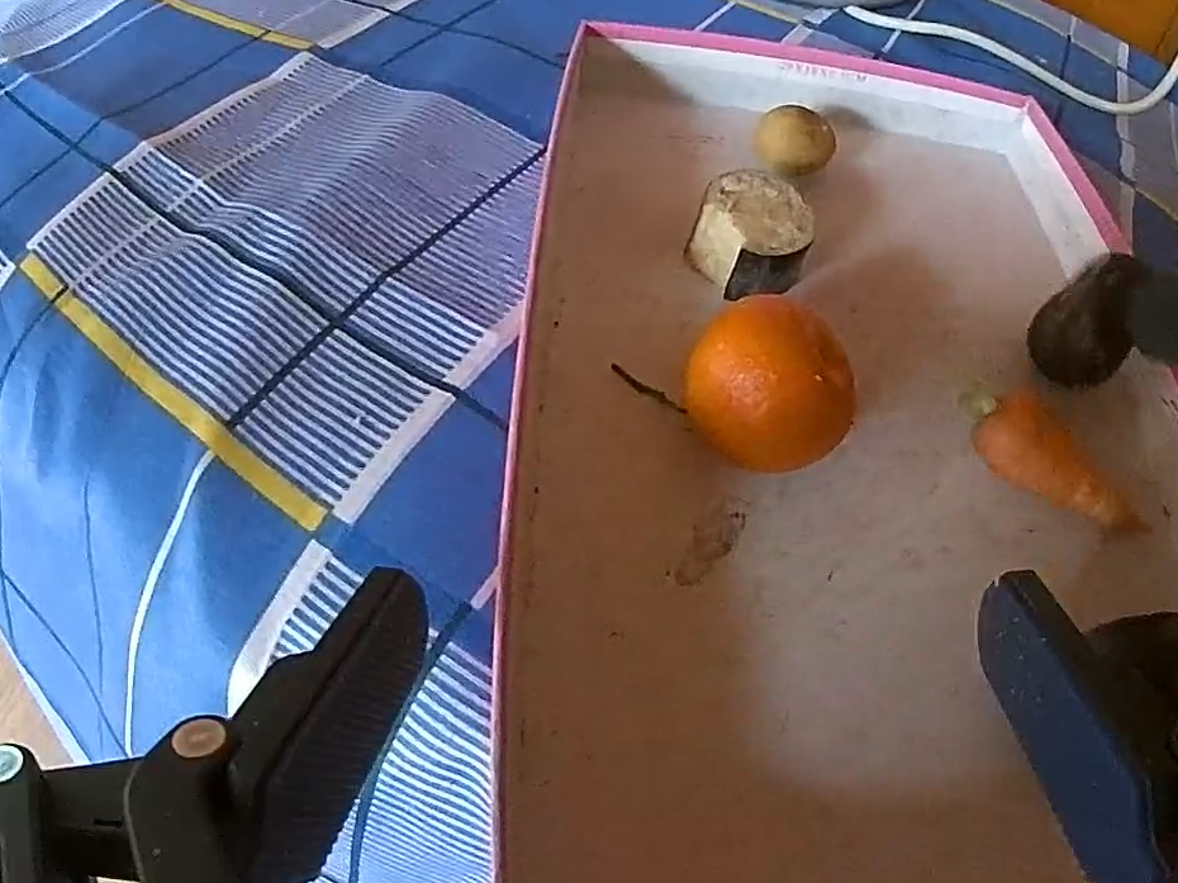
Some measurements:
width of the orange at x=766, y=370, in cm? 3.8 cm.
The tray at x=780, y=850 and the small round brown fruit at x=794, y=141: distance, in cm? 20.8 cm.
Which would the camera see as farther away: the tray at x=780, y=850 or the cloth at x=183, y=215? The cloth.
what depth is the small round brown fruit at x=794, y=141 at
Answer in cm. 25.2 cm.
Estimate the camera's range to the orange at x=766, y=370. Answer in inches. 6.4 in.
